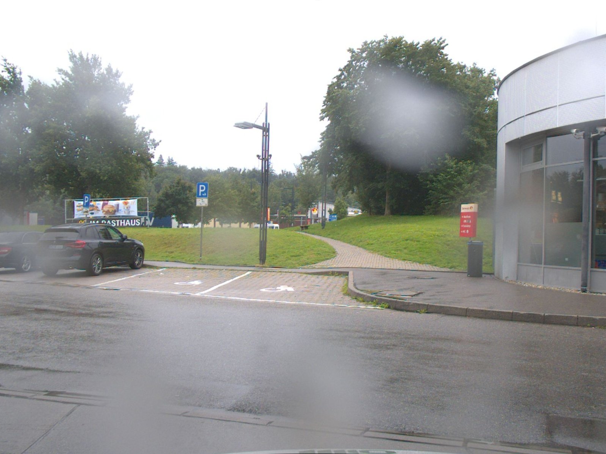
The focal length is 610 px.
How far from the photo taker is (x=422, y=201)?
49.2 metres

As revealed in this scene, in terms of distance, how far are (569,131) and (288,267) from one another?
10.8m

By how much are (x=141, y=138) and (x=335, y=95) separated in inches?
857

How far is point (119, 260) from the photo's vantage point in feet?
70.5

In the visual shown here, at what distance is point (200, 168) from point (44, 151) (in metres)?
29.7

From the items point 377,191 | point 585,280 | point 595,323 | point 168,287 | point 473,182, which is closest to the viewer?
point 595,323

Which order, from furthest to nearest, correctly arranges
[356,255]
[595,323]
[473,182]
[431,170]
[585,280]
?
[431,170]
[473,182]
[356,255]
[585,280]
[595,323]

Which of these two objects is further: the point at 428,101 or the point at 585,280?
the point at 428,101

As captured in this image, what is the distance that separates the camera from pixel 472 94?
4175 centimetres

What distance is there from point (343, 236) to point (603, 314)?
27.0 m

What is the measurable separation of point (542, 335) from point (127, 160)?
47.9m

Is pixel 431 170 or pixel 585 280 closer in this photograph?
pixel 585 280

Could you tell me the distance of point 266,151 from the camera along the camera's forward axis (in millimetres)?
23237

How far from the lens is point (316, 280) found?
17.6 m

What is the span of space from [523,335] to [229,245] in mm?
20229

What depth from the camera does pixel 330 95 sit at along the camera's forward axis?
44095 mm

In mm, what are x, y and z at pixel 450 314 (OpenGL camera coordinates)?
(2595, -1467, -10729)

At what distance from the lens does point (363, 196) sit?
54.1 m

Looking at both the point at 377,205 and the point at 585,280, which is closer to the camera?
the point at 585,280

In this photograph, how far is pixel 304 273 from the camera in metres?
19.5

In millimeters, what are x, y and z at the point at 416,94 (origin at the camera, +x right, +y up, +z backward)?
(7726, 8644, -41471)

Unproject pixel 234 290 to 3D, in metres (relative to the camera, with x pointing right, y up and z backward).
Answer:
(-1.72, -1.52, -15.33)

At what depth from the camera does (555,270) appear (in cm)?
1493
